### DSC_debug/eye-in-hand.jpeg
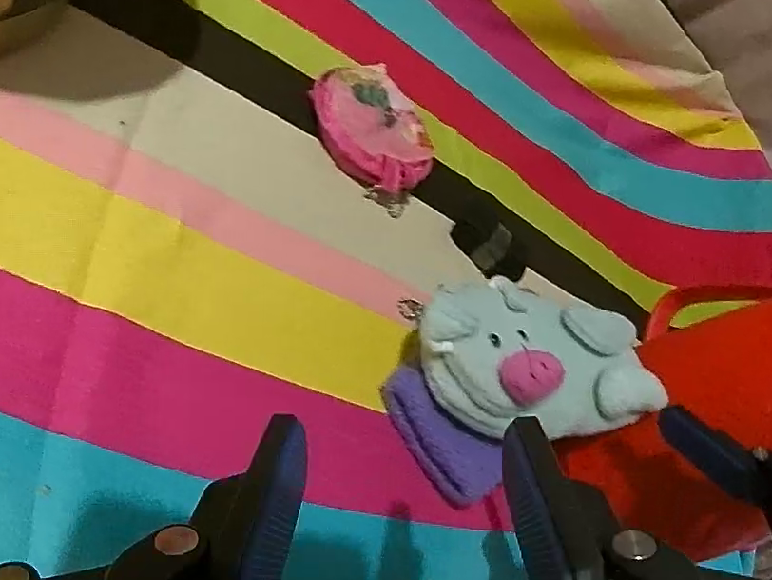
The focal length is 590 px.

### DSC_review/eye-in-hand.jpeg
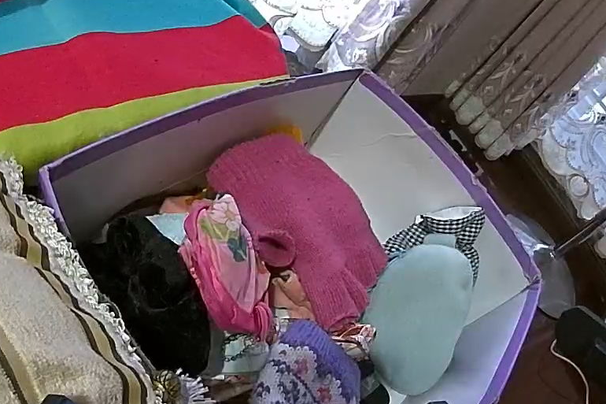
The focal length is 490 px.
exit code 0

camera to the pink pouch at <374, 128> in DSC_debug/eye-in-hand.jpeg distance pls 289 mm
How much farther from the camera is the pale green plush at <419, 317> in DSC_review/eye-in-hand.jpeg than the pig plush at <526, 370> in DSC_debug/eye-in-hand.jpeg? 117 mm
